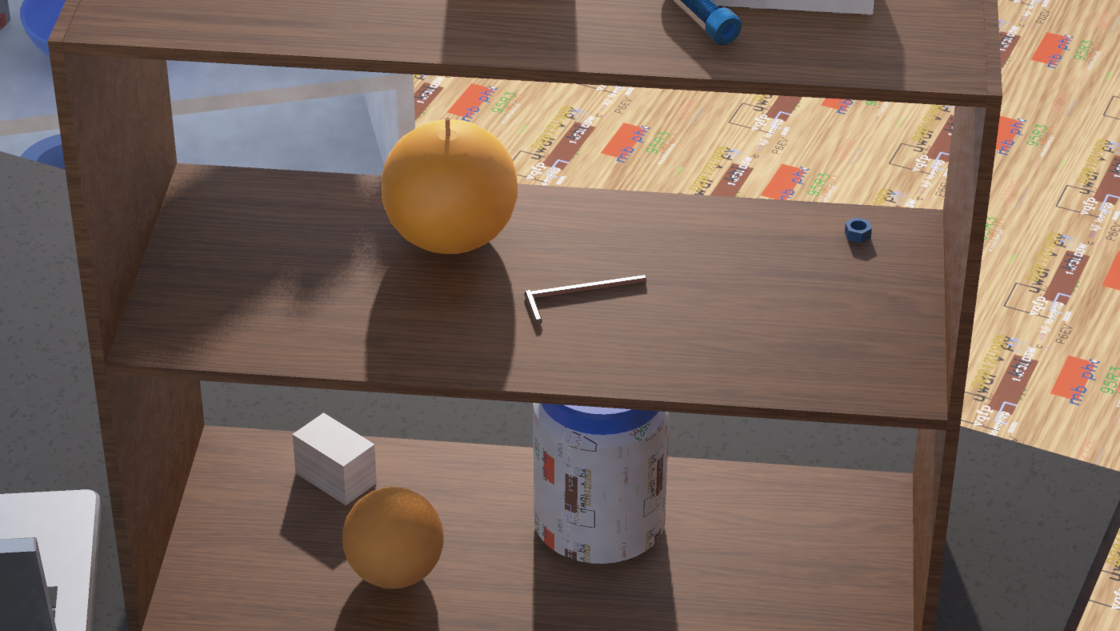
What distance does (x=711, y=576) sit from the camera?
1.528 metres

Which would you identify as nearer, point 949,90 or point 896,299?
point 949,90

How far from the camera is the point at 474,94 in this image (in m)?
3.475

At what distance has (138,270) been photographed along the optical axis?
143.0cm

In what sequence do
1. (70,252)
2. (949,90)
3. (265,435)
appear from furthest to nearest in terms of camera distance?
(70,252) > (265,435) > (949,90)

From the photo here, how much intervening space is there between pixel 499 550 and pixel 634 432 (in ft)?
0.403

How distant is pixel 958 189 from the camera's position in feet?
4.471

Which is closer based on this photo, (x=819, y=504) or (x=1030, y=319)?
(x=819, y=504)

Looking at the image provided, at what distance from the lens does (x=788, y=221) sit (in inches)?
57.74

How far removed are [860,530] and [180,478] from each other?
395 millimetres

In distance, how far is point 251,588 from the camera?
59.83 inches

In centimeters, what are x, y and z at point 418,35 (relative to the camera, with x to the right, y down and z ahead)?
(-6.6, -13.0, 125.4)

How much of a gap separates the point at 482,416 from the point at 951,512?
0.289 m

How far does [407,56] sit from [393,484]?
41.1 centimetres

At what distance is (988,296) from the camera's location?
3.154 meters

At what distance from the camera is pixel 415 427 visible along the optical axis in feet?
5.373

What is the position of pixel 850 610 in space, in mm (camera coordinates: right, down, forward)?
(162, 164, 1508)
